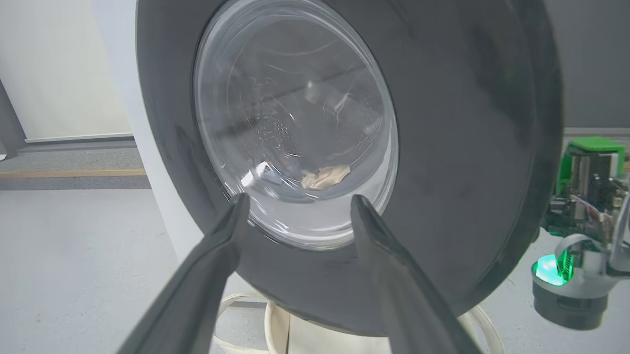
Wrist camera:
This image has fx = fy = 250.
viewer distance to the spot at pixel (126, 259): 82.6 centimeters
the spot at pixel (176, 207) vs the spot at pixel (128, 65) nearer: the spot at pixel (128, 65)
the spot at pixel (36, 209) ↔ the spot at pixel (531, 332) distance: 198.1 centimeters
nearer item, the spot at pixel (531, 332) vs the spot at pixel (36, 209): the spot at pixel (531, 332)
